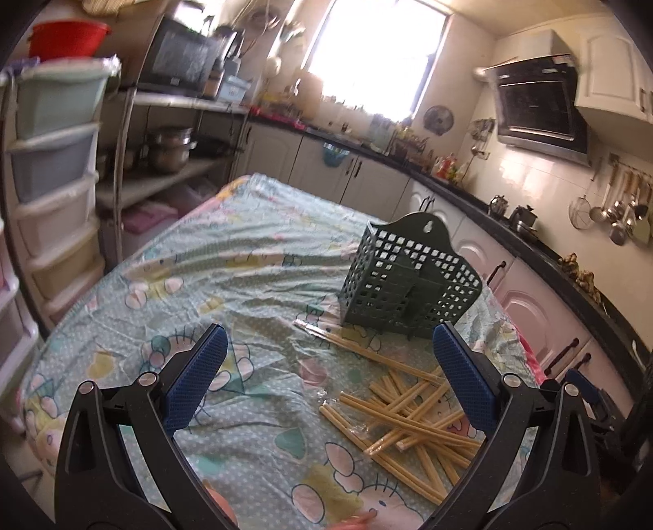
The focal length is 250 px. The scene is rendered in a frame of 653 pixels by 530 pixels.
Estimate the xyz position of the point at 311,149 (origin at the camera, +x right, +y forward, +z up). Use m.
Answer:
(-0.103, 1.627, 0.766)

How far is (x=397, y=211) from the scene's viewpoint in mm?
1790

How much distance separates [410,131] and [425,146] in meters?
0.20

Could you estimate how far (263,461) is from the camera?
0.15 metres

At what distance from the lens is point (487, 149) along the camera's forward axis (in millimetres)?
1622

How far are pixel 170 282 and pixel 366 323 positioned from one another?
262 mm

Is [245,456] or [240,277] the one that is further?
[240,277]

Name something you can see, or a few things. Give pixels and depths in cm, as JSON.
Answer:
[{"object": "light blue cartoon-print cloth", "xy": [224, 265], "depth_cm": 33.7}, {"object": "dark green lattice utensil holder", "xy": [408, 281], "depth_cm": 29.1}]

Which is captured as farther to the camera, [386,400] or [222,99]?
[222,99]

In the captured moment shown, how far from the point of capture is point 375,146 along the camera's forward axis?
6.778 ft

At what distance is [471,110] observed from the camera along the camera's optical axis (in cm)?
184.2

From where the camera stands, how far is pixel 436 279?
1.029 ft

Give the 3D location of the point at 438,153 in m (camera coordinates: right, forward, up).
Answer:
(1.054, 2.040, 1.002)

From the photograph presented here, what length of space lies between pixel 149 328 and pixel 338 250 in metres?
0.37

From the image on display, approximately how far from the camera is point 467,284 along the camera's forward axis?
1.102 feet

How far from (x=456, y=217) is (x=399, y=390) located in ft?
3.38

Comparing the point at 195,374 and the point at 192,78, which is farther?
the point at 192,78

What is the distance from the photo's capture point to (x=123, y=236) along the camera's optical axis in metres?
0.67
